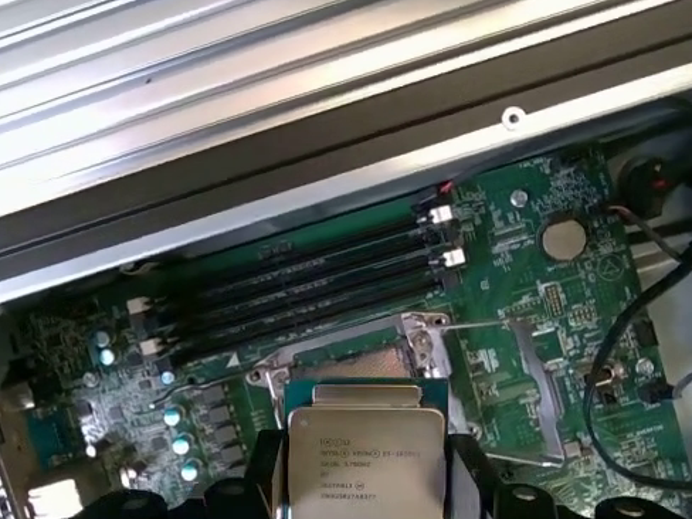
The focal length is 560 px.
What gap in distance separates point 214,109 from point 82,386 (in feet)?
0.526

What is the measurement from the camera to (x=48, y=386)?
0.268 metres

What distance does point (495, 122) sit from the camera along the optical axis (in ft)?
0.403

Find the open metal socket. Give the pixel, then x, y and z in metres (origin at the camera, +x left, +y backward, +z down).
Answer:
(426, 338), at (-0.038, -0.265, 0.037)

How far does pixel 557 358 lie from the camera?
0.272 metres

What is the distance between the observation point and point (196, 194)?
0.404ft

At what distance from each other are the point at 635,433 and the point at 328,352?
15.5cm

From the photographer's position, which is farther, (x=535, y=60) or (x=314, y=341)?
(x=314, y=341)

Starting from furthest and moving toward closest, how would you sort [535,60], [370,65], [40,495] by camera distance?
1. [370,65]
2. [40,495]
3. [535,60]

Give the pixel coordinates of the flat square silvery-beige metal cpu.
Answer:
(365, 465)

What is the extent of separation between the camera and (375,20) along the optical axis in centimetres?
29.9

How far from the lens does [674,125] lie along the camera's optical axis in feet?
0.937

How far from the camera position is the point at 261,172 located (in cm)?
12.3

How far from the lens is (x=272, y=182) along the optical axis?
0.122m

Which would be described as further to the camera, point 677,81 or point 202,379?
point 202,379

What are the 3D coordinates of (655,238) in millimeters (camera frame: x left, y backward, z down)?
(-132, -244, -9)

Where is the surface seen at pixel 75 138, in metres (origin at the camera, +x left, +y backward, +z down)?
(0.147, -0.300, -0.066)

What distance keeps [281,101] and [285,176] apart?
0.623 ft

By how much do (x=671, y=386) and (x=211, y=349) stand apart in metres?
0.218
